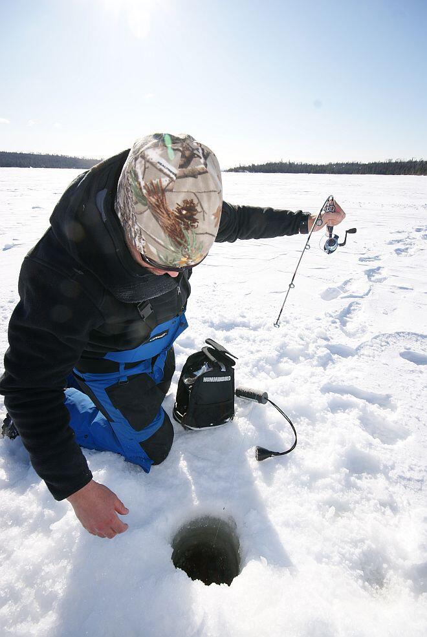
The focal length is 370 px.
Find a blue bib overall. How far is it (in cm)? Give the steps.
Pixel: (127, 400)
Endpoints: (101, 449), (182, 314)
Apparent size = sqrt((182 - 101)^2 + (449 - 314)^2) = 157 px
Actual size: about 43.4 cm
Distance from the camera = focal length * actual size / apparent size = 370 * 43.4 / 157 = 102.3 cm
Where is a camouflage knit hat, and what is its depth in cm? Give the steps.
Pixel: (171, 199)
Endpoints: (165, 134), (175, 267)
Apparent size = sqrt((175 - 165)^2 + (267 - 134)^2) = 133 px
Actual size: about 23.1 cm
Distance from the camera = focal length * actual size / apparent size = 370 * 23.1 / 133 = 64.3 cm
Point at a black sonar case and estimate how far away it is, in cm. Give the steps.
Pixel: (206, 389)
Endpoints: (195, 430), (217, 343)
Apparent size = sqrt((217 - 195)^2 + (430 - 343)^2) = 90 px
Actual size: about 26.6 cm
Distance from the camera = focal length * actual size / apparent size = 370 * 26.6 / 90 = 109.4 cm
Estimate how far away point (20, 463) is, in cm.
99.1
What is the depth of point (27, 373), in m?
0.675
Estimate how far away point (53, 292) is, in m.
0.690
